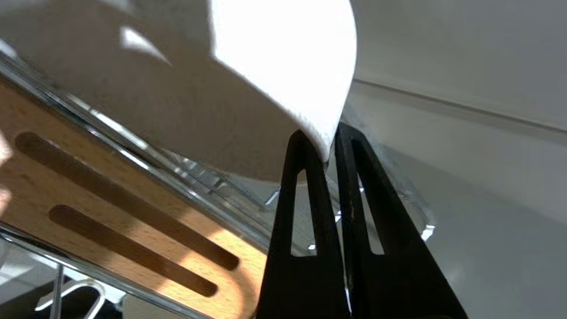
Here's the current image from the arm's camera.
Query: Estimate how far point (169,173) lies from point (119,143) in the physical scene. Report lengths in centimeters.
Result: Approx. 2.3 cm.
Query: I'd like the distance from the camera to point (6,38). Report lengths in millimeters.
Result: Approx. 124 mm.
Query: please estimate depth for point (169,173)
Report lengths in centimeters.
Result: Approx. 15.9 cm.
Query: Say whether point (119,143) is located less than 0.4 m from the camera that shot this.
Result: Yes.
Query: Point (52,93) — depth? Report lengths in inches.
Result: Approx. 5.2 in.
